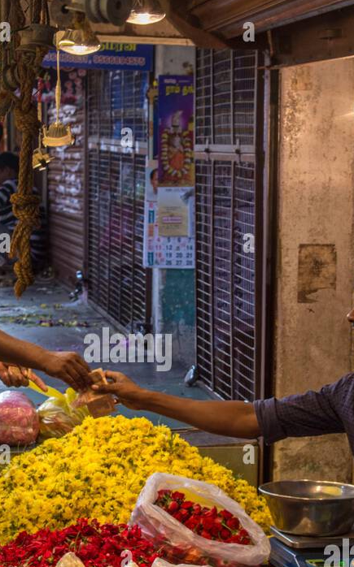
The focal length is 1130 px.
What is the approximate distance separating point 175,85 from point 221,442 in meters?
4.86

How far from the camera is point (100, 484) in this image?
493 cm

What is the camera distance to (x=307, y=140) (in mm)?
7285

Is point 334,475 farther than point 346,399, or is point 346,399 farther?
point 334,475

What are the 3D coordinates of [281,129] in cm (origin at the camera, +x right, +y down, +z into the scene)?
(65, -97, 728)

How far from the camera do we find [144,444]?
208 inches

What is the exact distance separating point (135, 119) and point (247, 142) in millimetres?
5202

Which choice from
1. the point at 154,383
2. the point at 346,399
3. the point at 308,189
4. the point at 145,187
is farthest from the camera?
the point at 145,187

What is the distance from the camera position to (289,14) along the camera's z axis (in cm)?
495

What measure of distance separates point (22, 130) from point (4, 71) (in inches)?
18.2

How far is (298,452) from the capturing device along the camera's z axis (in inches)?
288

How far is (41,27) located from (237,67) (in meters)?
4.17

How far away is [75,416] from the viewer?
6295mm

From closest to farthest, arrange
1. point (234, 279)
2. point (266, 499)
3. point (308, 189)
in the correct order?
1. point (266, 499)
2. point (308, 189)
3. point (234, 279)

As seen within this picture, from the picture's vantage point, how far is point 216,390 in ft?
31.8

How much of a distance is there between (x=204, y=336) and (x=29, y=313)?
591cm

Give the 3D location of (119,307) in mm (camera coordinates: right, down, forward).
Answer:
(-755, 314, 14765)

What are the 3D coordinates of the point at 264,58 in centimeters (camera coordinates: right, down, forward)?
(55, -142, 735)

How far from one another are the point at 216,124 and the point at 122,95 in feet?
16.5

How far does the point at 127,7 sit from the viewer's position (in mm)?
3047

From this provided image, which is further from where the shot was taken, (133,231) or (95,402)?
(133,231)

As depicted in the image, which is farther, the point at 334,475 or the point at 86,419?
the point at 334,475

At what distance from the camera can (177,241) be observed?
1061 centimetres
